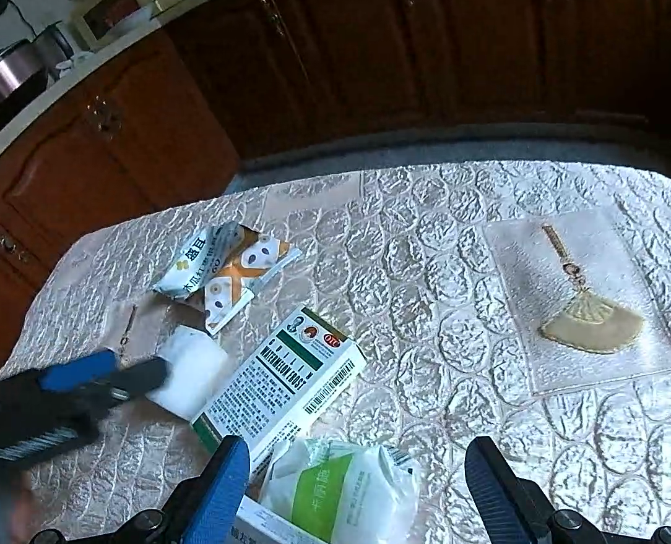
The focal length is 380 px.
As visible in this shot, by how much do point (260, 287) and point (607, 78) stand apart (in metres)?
1.276

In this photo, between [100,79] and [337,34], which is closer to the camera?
[100,79]

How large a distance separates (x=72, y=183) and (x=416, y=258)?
2.965ft

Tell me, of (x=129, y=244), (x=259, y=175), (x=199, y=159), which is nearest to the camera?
(x=129, y=244)

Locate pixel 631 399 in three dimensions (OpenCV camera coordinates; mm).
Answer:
(159, 60, 151)

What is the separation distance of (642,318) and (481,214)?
140 mm

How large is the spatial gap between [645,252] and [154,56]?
4.358 ft

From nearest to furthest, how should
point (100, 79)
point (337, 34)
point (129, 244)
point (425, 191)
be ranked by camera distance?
point (425, 191) < point (129, 244) < point (100, 79) < point (337, 34)

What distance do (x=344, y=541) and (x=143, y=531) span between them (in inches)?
4.52

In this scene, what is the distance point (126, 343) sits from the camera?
0.326 m

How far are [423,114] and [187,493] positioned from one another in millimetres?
1312

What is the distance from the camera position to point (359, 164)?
4.342 feet

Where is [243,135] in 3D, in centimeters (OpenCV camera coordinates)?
(-34.9, -53.4, 138.0)

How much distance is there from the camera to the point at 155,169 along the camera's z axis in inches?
41.32

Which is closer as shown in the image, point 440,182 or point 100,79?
point 440,182

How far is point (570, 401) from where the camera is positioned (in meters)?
0.166

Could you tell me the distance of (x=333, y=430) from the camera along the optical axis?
203 mm

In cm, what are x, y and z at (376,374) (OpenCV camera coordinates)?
(2.4, 6.0, 21.8)

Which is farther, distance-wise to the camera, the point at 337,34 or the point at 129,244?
the point at 337,34

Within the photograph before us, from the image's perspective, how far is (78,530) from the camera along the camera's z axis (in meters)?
0.202

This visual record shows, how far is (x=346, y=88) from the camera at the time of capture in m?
1.173

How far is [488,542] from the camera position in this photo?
134 millimetres

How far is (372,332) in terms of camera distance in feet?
0.780
